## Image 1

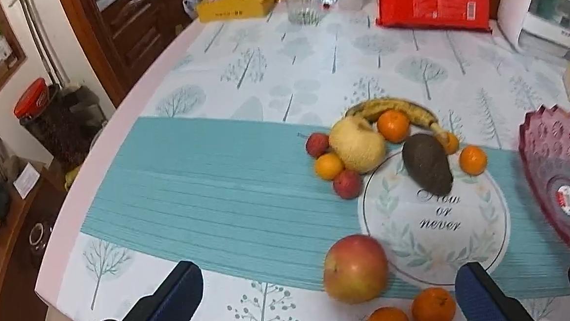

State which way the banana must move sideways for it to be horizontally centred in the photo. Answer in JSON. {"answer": "left"}
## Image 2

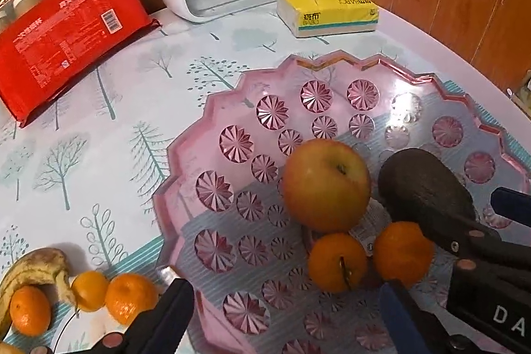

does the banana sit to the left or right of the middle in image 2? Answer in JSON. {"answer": "left"}
